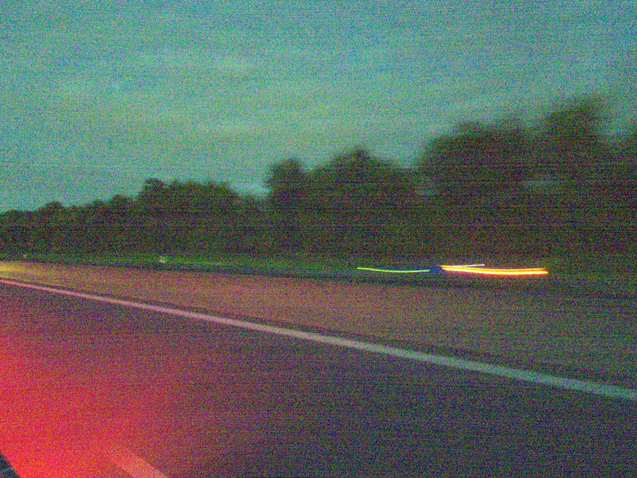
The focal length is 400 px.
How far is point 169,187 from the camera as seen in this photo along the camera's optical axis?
53110 mm

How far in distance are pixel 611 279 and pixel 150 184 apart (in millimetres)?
57793

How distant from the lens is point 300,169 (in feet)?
131

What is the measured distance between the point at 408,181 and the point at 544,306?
102 feet

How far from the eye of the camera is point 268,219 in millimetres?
40939

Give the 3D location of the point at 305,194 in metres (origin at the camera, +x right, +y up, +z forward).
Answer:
(-1.39, 4.44, 40.48)

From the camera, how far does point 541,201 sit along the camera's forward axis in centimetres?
2855

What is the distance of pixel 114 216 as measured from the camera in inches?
2323

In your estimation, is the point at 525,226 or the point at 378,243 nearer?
the point at 525,226

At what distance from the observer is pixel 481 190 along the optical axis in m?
27.3

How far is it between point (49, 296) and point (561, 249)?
27207mm

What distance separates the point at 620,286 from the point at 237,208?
1525 inches

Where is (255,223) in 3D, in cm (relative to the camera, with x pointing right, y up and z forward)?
(-677, 165, 4195)

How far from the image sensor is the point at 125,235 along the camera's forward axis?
58.5 metres

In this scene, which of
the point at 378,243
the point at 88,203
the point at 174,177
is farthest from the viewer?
the point at 88,203

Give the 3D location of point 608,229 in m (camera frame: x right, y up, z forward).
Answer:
(17.01, 0.56, 24.75)

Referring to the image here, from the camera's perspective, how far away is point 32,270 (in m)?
16.0

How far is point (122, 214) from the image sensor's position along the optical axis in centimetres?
5905

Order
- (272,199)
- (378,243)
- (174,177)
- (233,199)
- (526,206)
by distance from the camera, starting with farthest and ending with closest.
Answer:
(174,177), (233,199), (272,199), (378,243), (526,206)

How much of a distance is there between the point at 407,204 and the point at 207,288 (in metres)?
27.2

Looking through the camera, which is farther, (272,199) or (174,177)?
(174,177)

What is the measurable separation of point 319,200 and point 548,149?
719 inches

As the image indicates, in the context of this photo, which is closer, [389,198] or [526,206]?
[526,206]
